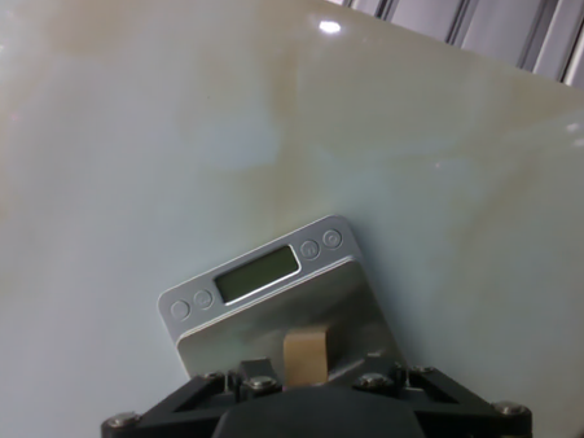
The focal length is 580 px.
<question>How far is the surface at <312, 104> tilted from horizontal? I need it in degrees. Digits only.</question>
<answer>0</answer>
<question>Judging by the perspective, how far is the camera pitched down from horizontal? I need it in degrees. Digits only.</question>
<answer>85</answer>
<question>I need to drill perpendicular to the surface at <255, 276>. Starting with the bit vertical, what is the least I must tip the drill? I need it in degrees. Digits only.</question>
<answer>8</answer>
